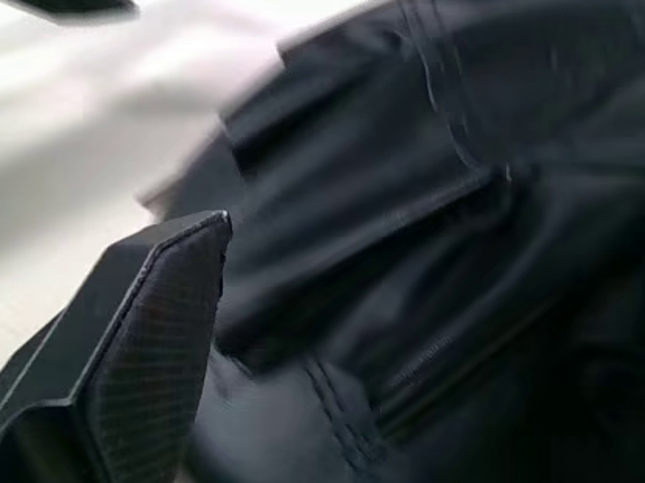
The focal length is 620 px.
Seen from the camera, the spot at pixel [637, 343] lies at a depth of 9.7 cm.
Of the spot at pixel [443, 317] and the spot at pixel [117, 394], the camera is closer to the spot at pixel [117, 394].
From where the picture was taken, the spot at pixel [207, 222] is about 9.5 cm away.
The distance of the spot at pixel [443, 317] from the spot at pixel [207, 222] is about 4.2 cm.
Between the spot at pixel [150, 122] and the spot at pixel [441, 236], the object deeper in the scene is the spot at pixel [150, 122].
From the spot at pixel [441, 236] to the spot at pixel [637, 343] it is 3.7 cm.
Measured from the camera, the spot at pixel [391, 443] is 10.3 cm away.
